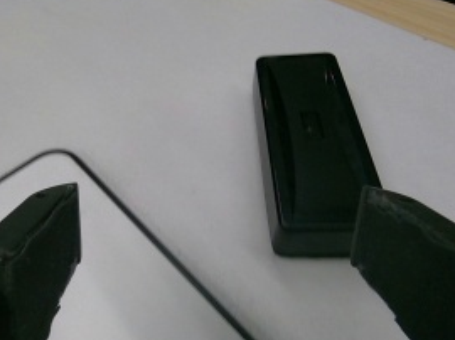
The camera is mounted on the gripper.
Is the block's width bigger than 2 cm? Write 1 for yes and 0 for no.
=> 1
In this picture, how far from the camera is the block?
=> 18.2 cm
